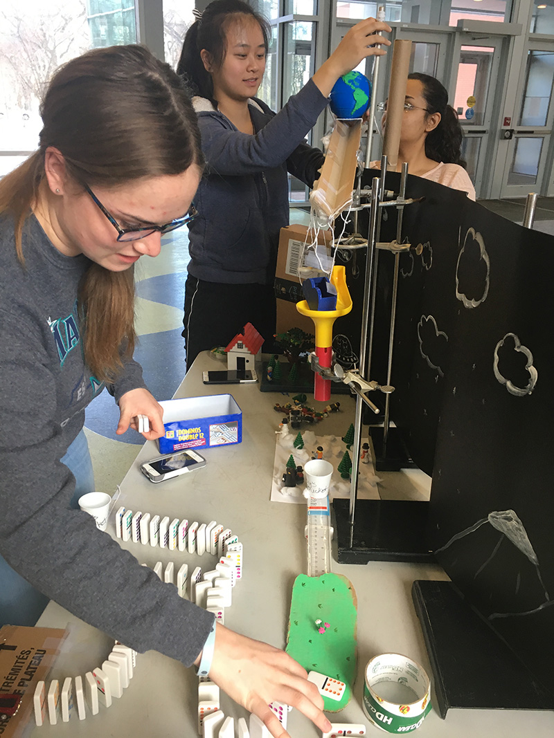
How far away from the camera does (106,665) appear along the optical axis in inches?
27.6

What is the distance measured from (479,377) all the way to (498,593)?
28 cm

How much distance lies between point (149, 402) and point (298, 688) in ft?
2.20

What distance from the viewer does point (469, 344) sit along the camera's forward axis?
794mm

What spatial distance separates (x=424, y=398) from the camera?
1051mm

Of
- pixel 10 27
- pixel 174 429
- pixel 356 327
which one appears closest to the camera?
pixel 174 429

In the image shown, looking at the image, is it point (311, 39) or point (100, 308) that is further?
point (311, 39)

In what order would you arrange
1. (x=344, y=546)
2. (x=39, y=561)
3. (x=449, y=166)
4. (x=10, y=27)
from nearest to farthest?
(x=39, y=561) < (x=344, y=546) < (x=449, y=166) < (x=10, y=27)

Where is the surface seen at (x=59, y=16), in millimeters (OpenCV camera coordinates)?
(-2004, -3250, 5152)

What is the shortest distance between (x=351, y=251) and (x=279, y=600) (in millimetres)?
832

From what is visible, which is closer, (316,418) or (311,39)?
(316,418)

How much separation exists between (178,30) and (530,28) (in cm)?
431

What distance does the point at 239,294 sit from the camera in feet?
5.74

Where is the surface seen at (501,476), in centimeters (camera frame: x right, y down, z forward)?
(29, 14, 72)

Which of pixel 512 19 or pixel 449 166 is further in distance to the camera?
pixel 512 19

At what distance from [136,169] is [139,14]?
5.93 metres

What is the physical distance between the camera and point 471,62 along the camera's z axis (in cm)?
669

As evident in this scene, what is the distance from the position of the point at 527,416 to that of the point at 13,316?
637 millimetres

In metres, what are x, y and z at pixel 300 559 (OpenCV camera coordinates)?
(0.04, 0.32, 0.93)

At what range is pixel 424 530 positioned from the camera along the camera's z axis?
972mm

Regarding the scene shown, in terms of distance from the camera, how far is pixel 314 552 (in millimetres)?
938

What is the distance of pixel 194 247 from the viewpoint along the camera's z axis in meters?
1.72

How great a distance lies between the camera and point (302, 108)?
1.29 m
